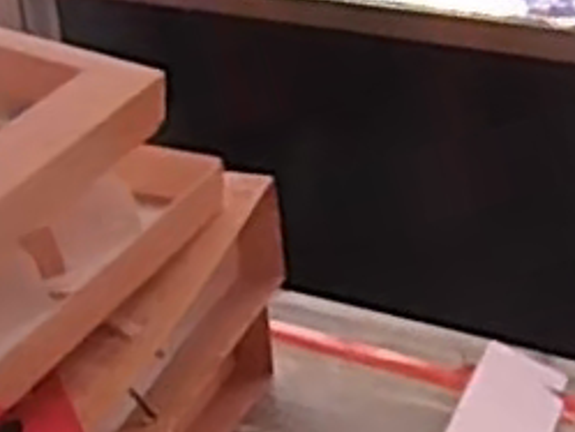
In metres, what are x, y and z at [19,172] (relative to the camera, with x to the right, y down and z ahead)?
(-0.135, -0.022, 0.692)

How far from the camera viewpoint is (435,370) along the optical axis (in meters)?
0.928

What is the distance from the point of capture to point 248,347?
95.0cm

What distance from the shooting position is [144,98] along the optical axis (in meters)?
0.758

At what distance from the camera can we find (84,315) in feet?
2.411

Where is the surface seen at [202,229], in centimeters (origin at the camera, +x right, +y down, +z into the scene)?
(-5.2, 0.8, 83.9)

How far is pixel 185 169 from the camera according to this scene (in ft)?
2.715

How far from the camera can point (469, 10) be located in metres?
1.281

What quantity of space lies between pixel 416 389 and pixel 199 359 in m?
0.154

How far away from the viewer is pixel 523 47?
4.286 feet

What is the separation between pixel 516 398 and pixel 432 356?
7.5cm

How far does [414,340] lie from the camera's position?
3.167 ft

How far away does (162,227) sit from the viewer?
0.805 meters

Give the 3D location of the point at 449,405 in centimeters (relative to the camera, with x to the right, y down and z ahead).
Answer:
(10.2, 12.0, 90.0)

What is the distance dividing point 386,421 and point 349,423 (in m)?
0.024

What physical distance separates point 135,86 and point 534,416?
33.0 centimetres
